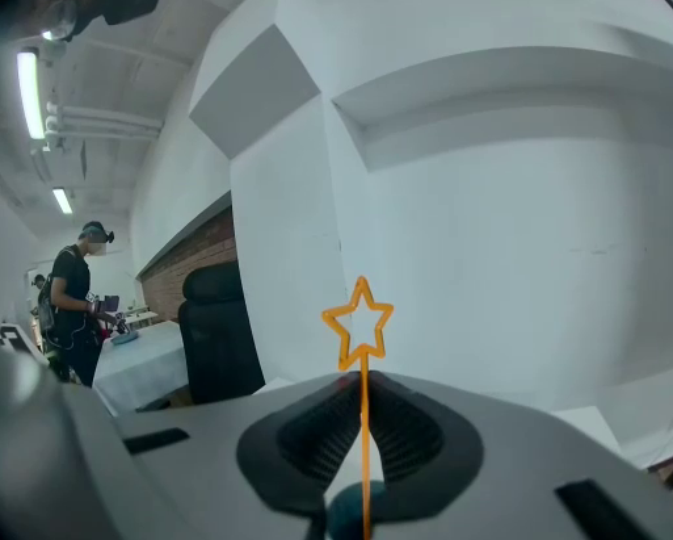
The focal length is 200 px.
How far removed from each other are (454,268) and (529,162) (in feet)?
1.021

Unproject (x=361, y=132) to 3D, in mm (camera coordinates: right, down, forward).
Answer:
(61, -393, 501)

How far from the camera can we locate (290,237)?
18.17 inches

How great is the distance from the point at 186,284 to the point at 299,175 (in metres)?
0.737

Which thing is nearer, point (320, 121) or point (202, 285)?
point (320, 121)

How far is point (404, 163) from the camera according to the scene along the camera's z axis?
0.453 m

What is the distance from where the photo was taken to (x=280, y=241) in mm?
484

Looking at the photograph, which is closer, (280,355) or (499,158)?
(499,158)

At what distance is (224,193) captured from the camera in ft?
2.338

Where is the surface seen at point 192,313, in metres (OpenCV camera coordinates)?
(-0.658, 0.187, 0.804)

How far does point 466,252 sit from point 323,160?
37.9 cm

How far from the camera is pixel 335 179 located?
38.9 centimetres

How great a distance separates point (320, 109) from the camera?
1.235ft

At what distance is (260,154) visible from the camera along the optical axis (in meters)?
0.498

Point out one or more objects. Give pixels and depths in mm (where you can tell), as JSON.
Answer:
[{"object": "cup", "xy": [343, 522]}, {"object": "star", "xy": [360, 318], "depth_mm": 420}]

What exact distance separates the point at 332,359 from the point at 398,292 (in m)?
0.239

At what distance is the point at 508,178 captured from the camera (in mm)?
324

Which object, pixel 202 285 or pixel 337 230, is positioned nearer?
pixel 337 230
